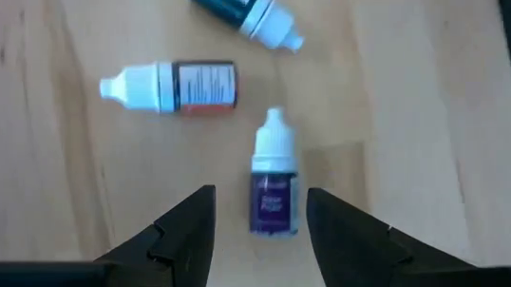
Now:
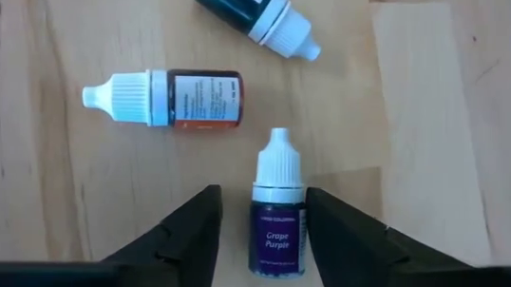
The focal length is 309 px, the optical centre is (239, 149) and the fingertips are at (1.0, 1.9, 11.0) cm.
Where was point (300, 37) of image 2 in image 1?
[284, 30]
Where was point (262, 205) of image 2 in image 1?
[259, 174]
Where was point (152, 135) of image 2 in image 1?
[161, 120]
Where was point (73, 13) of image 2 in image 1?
[84, 17]
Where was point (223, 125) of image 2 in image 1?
[222, 108]
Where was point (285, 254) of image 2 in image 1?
[278, 214]
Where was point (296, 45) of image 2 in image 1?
[281, 37]
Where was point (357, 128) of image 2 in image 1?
[340, 108]
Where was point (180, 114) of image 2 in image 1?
[185, 100]
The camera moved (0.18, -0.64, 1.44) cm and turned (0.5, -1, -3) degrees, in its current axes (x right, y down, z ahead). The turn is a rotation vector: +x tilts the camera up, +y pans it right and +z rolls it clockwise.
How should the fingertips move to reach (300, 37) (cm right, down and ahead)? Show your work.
Match in image 1: (284, 30)
Lens distortion: small
With the camera's turn undone = (284, 30) rotated by (-0.5, 1, 3) degrees = (295, 35)
Disparity in x = 295 - 300 = -5 px, too small to triangulate
Estimated depth ≈ 10.3 cm
Right of the camera = (x - centre x) · depth / focal length = (300 - 239) · 10.3 / 309 = 2.0 cm
Down from the camera = (y - centre y) · depth / focal length = (37 - 149) · 10.3 / 309 = -3.7 cm
Offset = (right, down, depth) - fingertips = (2.0, -3.7, 10.3) - (1.0, 1.9, 11.0) = (1.0, -5.6, -0.7) cm
Would closing now pinch that exact spot? no
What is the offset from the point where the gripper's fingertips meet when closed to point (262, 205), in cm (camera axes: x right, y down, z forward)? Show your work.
Match in image 1: (259, 174)
Lens distortion: small
With the camera's turn undone = (259, 174) rotated by (-0.5, 1, 3) degrees = (263, 178)
Disparity in y = 178 - 205 = -27 px
Pixels from centre = 178 - 149 = 29 px
Depth = (focal length · move down - pixels from centre · move ahead) / disparity = (309 · (-0.64) - 29 · 1.44) / (-27) = (-197.76 - 41.76) / (-27) = -239.52 / (-27) = 8.9 cm
Right of the camera = (x - centre x) · depth / focal length = (262 - 239) · 8.9 / 309 = 0.7 cm
Down from the camera = (y - centre y) · depth / focal length = (205 - 149) · 8.9 / 309 = 1.6 cm
Offset = (right, down, depth) - fingertips = (0.7, 1.6, 8.9) - (1.0, 1.9, 11.0) = (-0.3, -0.3, -2.1) cm
Would closing now pinch that exact spot? yes
